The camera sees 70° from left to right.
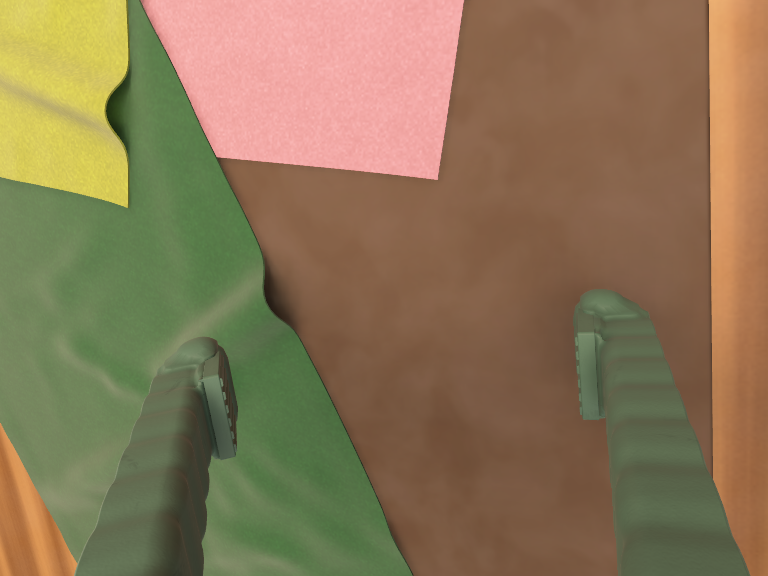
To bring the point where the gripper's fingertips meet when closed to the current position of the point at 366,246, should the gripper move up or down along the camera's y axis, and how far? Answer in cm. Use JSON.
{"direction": "up", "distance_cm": 5.2}

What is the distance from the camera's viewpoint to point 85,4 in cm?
31.4

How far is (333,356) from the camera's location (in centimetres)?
31.5

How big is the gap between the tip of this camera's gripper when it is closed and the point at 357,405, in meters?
0.097

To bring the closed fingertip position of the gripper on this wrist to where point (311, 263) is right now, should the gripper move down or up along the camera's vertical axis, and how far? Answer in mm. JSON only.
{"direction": "up", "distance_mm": 43}

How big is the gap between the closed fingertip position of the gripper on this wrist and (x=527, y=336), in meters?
0.076

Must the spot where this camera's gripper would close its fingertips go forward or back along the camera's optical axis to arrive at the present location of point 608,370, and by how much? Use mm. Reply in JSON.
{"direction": "back", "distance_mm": 71}

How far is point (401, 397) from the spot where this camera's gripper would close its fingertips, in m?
0.081

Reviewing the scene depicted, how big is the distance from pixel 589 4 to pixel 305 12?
0.435 feet

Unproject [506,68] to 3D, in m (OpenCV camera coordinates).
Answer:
(0.055, -0.098, 0.246)

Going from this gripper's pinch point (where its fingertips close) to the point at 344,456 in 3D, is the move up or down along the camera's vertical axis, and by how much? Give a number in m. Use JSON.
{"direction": "down", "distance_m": 0.071}

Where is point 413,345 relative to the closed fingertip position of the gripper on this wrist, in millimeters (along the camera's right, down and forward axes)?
(9, 1, 64)

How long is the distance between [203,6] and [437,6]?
0.419ft

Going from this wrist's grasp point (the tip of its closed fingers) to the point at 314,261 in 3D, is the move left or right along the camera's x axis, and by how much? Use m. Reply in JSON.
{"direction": "left", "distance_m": 0.046}

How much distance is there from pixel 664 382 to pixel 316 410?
0.220m

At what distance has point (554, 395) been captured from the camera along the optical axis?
27.5 centimetres

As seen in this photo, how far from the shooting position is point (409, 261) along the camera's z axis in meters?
0.285

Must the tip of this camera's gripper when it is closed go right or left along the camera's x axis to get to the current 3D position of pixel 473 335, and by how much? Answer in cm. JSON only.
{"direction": "right", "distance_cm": 3.9}

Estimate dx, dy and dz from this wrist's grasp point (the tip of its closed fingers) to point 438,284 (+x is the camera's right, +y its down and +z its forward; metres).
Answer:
(0.021, -0.032, 0.051)

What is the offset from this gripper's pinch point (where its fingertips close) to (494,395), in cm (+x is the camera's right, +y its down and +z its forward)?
(5.1, 2.6, 5.5)
